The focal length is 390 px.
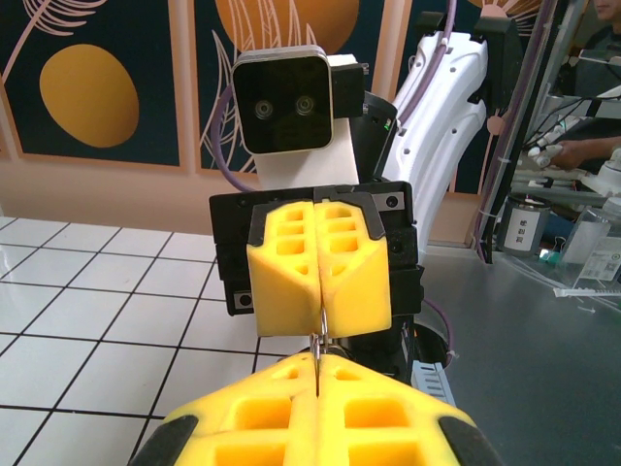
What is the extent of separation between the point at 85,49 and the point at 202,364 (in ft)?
1.881

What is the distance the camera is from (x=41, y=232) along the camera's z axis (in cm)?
69.6

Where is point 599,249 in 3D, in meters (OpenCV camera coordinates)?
(0.496, 0.025, 0.649)

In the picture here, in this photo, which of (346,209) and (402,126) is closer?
(346,209)

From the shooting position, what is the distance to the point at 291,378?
80mm

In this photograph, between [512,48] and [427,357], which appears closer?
[512,48]

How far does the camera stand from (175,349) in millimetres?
483

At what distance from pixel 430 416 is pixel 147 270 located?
0.628m

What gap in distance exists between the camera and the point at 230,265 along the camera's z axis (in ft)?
0.627

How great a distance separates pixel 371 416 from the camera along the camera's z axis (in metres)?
0.073

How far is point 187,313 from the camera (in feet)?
1.784

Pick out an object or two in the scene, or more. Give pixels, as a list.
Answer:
- keys [318,348]

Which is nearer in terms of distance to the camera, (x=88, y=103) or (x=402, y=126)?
(x=402, y=126)

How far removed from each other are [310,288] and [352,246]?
30 millimetres

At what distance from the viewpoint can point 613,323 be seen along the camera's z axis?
60.6 centimetres

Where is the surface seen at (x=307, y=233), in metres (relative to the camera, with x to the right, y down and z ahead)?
(-0.001, -0.001, 0.141)

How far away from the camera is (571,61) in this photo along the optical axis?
0.590m

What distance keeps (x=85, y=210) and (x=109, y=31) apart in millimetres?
350
